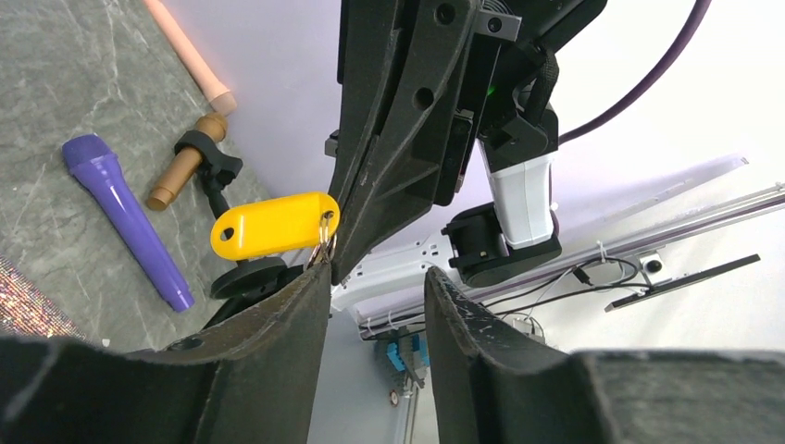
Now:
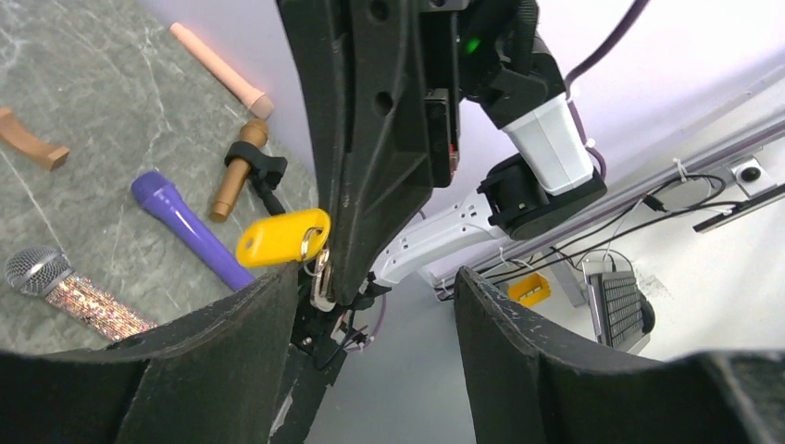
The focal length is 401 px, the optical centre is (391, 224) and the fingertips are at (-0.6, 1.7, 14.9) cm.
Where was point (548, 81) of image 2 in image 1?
[548, 137]
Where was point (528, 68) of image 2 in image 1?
[537, 121]
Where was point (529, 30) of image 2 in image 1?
[549, 86]
